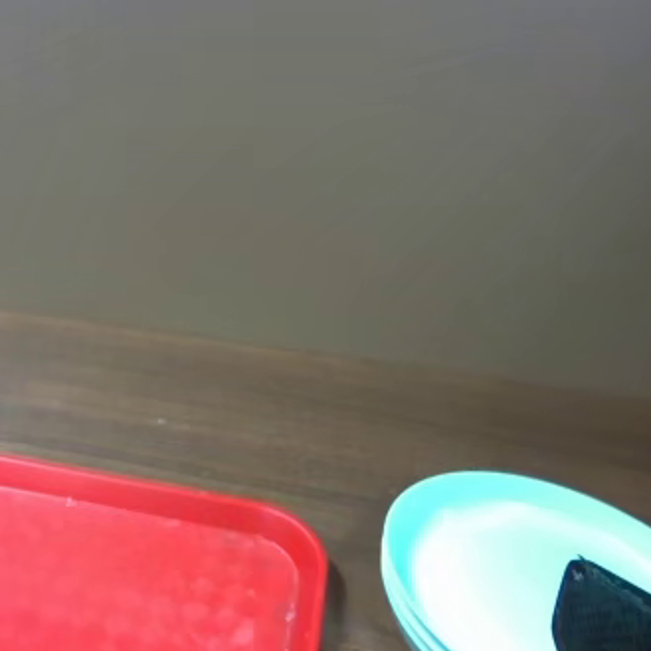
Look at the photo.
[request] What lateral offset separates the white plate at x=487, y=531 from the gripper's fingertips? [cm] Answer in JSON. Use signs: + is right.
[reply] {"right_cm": 14.4}
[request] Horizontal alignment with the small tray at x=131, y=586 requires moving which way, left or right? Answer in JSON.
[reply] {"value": "left"}
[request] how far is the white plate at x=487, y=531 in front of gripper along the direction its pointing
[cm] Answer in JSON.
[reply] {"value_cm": 23.7}
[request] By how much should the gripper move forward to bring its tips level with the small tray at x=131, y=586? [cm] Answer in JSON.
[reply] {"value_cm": 18.5}
